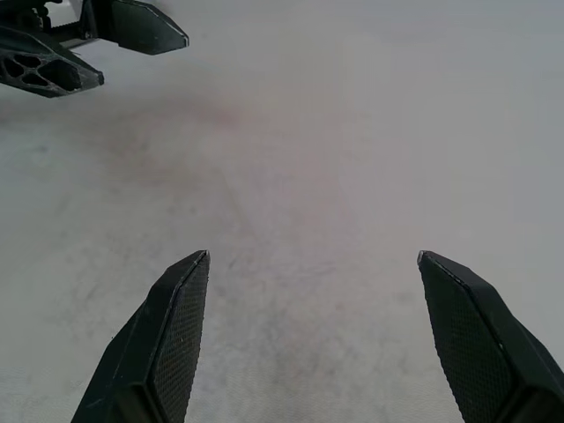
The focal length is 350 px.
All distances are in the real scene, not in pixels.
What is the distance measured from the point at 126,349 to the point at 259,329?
4.21 inches

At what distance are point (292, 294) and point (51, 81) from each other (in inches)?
5.66

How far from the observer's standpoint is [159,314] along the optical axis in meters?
0.074

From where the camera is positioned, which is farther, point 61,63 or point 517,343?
point 61,63

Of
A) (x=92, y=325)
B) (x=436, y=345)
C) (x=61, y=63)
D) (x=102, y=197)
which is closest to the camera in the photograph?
(x=436, y=345)

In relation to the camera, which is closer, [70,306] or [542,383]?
[542,383]

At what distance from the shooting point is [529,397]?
0.201 ft

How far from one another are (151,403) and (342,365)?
0.367ft

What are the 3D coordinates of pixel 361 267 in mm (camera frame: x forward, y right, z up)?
(192, 47, -31)

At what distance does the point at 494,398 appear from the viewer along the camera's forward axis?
0.221 feet

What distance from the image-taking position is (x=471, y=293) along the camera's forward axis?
7.8 cm

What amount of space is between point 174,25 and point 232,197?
0.346 ft

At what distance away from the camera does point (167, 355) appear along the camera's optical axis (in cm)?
6.9

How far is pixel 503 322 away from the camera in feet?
0.230

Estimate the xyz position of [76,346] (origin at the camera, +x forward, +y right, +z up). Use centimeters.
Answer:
(16.7, -9.7, -6.6)

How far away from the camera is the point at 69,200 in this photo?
0.230 m

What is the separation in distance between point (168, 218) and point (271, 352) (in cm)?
10.4

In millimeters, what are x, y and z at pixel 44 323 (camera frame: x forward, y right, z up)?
(175, -118, -57)

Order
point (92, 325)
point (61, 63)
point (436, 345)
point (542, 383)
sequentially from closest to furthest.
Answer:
1. point (542, 383)
2. point (436, 345)
3. point (61, 63)
4. point (92, 325)

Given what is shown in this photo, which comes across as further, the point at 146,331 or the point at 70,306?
the point at 70,306

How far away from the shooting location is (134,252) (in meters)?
0.199

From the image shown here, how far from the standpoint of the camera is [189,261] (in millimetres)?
95

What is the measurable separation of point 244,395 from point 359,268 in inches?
3.42
